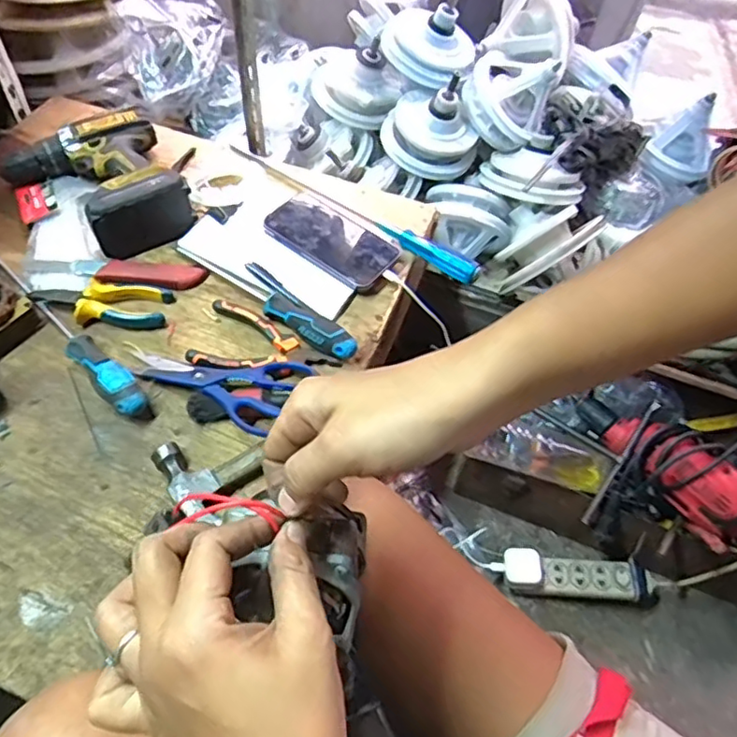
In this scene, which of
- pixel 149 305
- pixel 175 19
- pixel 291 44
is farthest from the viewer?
pixel 291 44

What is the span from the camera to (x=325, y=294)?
690 mm

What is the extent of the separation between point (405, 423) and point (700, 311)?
137mm

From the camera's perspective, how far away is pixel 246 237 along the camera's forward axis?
2.389 feet

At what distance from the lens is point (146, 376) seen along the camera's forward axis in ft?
2.025

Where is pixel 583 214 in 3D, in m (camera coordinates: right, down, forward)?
(0.330, -0.238, 0.942)

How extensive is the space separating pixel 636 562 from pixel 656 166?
1.903 ft

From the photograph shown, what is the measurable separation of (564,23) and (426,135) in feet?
0.820

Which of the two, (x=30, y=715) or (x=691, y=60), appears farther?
(x=691, y=60)

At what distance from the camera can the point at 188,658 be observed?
0.240 metres

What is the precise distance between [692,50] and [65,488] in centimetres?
270.5

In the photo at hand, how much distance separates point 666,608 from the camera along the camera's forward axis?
2.796ft

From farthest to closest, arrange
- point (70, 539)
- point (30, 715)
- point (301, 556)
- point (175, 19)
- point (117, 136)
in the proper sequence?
point (175, 19)
point (117, 136)
point (70, 539)
point (30, 715)
point (301, 556)

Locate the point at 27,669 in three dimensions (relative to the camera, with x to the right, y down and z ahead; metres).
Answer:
(-0.262, 0.230, 0.475)

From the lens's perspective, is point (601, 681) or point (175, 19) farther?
point (175, 19)

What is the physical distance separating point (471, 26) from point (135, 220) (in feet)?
2.348

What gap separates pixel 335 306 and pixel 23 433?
13.35 inches

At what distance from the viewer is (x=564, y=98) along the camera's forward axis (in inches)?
32.69

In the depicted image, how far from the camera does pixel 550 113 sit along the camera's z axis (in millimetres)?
845

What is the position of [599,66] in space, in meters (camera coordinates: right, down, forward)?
(0.336, -0.440, 0.878)

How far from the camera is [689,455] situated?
0.757 meters

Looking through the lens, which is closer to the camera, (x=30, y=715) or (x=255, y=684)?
(x=255, y=684)

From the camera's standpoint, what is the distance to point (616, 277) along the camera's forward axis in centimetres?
26.8
